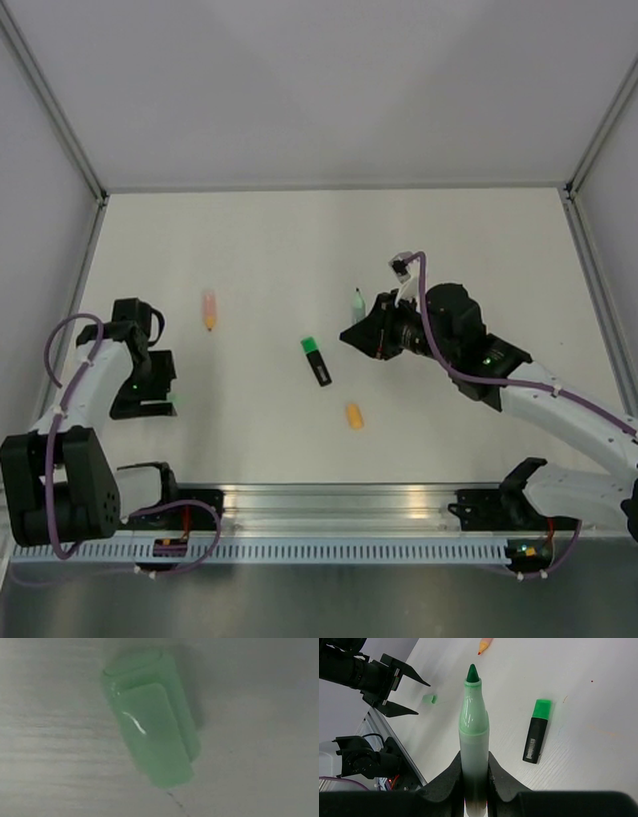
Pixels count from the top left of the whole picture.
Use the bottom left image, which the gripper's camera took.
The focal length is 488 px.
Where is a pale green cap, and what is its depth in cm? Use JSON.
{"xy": [150, 717], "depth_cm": 15.1}
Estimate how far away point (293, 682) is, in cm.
16.1
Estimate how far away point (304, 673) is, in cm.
15.9
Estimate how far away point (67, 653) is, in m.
0.15
